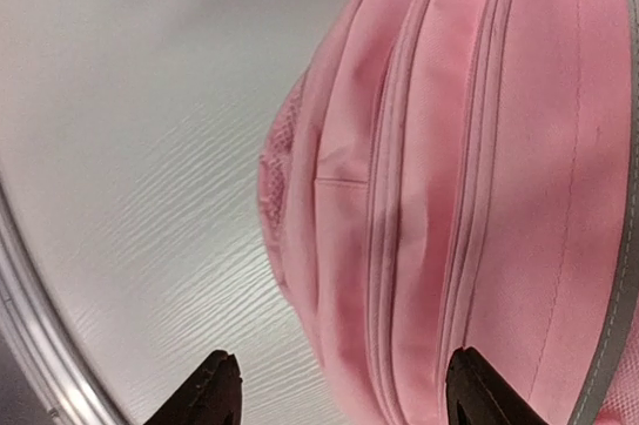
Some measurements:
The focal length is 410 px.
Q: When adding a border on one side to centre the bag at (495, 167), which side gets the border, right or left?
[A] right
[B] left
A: [A]
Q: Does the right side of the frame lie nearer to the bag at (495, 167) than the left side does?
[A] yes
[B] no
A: [A]
